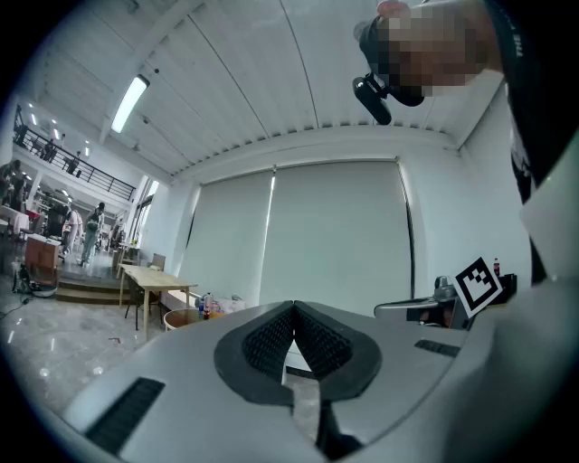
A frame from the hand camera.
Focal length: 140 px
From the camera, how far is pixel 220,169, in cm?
Its depth is about 215.2 cm.
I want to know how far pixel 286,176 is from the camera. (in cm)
That's 185.8 cm.
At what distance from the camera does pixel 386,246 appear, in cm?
Its depth is about 126.9 cm.
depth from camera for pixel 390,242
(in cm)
I'd estimate 126.4 cm.
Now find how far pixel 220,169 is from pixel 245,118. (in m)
1.045 m
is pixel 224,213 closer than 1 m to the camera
no
